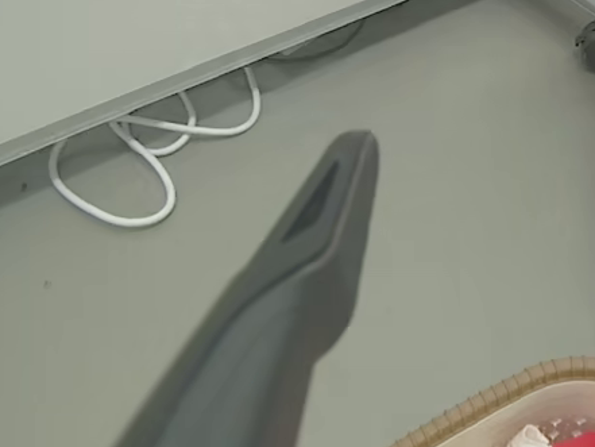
does pixel (x=43, y=377) sit further than 300 millimeters away from the lens
Yes or no? -> yes
Would pixel (x=174, y=264) be more than 300 millimeters from the camera in this shot? Yes or no? -> yes
What depth would a depth sensor at the camera report for pixel (x=321, y=50)? Roughly is fine. -> Estimated at 734 millimeters.
